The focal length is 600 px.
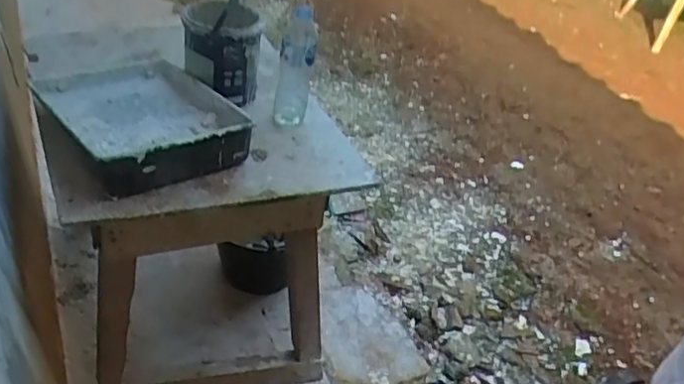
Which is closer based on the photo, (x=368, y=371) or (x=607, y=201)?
(x=368, y=371)

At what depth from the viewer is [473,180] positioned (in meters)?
2.319

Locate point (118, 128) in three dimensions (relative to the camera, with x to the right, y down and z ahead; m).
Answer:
(-0.407, -0.116, 1.089)

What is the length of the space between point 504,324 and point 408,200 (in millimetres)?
598

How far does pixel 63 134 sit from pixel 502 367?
1.213m

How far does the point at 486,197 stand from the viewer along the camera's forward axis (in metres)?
2.218

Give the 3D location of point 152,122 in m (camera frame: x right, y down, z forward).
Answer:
(-0.356, -0.130, 1.126)

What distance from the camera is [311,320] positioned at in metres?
1.310

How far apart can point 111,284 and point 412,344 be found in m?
0.745

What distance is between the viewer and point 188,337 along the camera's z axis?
1415 mm

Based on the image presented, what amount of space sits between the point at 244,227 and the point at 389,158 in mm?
1406

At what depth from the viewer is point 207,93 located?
118.6 centimetres

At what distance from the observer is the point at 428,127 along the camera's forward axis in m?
2.630

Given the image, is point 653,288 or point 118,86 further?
point 653,288

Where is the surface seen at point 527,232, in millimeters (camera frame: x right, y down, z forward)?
(628, 138, 2073)

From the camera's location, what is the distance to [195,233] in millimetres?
1014

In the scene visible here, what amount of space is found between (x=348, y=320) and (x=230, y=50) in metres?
0.713

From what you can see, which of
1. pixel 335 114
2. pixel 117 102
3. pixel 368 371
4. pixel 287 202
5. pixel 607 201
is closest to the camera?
pixel 287 202

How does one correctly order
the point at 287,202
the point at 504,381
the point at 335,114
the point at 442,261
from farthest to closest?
the point at 335,114 > the point at 442,261 > the point at 504,381 > the point at 287,202

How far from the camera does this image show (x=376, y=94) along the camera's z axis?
287.5 cm

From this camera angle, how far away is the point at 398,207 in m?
2.153

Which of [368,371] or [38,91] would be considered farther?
[368,371]

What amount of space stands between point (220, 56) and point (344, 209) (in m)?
0.991
